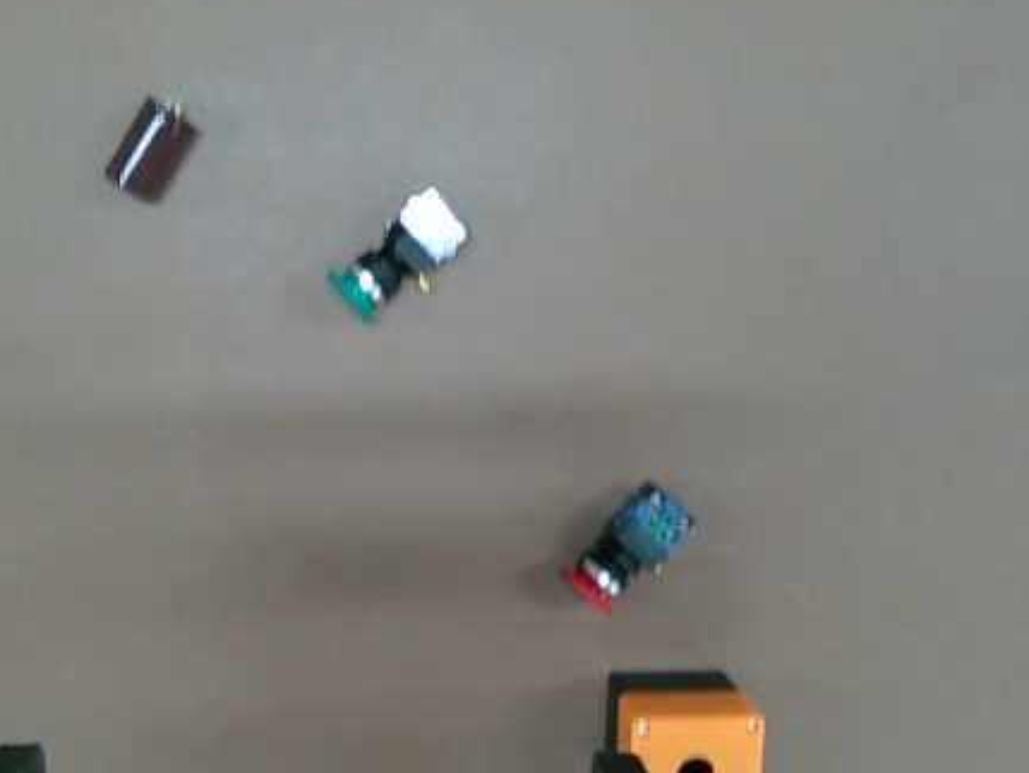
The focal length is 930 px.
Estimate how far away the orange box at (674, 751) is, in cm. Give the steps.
Real size ≈ 8.0 cm
Edge pixels: (624, 751), (761, 751)
Size in pixels = 761 - 624 = 137 px
Depth = focal length × real size / size in pixels = 930 × 8.0 / 137 = 54.3 cm
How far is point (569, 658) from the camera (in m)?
0.594
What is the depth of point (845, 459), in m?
0.568
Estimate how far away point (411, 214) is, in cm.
51.8
